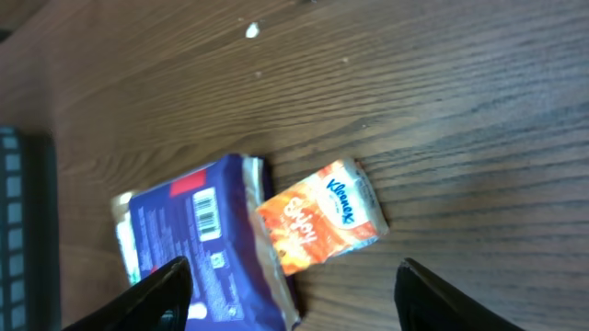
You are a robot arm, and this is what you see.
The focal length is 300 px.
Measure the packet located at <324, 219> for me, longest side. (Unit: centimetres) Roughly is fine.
7 cm
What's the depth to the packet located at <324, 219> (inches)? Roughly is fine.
7 in
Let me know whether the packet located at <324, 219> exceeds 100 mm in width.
no
